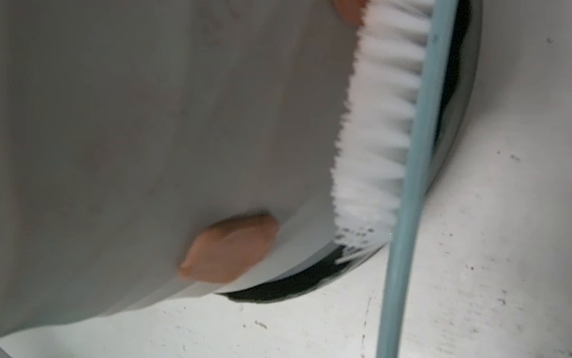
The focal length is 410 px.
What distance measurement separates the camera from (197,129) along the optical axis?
0.080 m

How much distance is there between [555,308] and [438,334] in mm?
44

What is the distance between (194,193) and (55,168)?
0.077 feet

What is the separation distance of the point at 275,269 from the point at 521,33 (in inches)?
4.55

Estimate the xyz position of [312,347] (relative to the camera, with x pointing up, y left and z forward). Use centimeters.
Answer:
(-7.5, -1.4, 19.5)

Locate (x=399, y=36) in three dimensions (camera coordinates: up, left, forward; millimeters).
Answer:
(28, -24, 85)

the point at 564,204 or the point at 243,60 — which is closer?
the point at 243,60

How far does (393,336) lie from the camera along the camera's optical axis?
0.080 metres

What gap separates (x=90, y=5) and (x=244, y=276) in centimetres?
7.0

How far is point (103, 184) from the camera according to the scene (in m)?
0.076

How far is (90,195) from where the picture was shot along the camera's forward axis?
77 millimetres

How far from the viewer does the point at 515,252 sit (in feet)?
0.437

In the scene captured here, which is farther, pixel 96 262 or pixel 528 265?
pixel 528 265

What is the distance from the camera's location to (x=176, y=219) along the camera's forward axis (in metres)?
0.088

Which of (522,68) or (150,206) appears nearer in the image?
(150,206)

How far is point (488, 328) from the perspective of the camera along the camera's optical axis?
5.41 inches

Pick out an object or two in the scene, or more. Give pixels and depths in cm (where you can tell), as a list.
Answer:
- pale blue brush (417,135)
- smaller blob (232,252)
- white bristles (389,52): 8.4 cm

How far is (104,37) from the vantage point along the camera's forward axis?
0.066m
